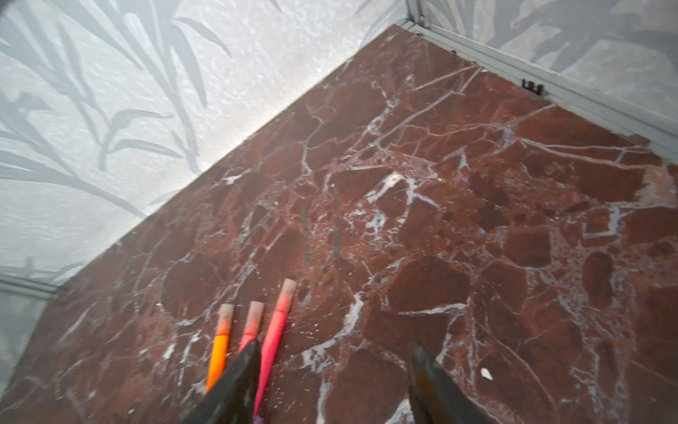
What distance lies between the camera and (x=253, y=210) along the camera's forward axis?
0.409 metres

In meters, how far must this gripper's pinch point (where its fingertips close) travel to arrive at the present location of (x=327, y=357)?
0.163

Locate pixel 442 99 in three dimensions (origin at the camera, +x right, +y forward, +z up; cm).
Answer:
(15.3, 32.3, 14.5)

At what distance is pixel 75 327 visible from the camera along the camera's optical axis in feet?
1.695

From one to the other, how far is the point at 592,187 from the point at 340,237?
0.766 ft

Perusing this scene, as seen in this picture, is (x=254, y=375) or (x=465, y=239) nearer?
(x=254, y=375)

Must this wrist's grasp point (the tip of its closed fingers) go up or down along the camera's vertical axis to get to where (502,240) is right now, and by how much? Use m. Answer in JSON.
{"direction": "up", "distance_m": 0.028}

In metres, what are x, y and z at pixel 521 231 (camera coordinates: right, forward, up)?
(0.168, 0.208, -0.014)

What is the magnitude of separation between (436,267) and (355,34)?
1.649ft

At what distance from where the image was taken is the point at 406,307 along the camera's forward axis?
0.223 metres

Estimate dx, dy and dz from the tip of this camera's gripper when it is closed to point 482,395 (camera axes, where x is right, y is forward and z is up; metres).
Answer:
(0.111, 0.077, -0.072)

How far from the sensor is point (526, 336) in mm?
175

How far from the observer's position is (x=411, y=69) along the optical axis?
387 mm

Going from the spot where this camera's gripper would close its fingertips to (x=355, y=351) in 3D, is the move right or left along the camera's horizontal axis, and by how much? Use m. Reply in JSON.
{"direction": "right", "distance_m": 0.025}

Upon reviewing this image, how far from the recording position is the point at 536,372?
164mm

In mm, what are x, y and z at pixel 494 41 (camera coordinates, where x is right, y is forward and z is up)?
(259, 375, 254)

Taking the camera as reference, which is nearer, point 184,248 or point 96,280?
point 184,248

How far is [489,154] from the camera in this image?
256 millimetres

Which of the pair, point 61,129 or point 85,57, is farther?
point 61,129

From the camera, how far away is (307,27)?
0.483 meters

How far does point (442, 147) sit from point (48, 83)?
0.672m

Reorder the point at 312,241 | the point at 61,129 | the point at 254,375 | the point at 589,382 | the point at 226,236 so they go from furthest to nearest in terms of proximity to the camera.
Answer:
the point at 61,129 > the point at 226,236 > the point at 312,241 > the point at 589,382 > the point at 254,375

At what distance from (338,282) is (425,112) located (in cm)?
24.3

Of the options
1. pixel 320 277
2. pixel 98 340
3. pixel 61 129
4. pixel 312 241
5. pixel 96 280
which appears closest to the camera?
pixel 320 277

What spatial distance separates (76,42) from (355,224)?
0.555 metres

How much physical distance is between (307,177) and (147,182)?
0.473m

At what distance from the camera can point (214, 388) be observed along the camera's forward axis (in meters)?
0.069
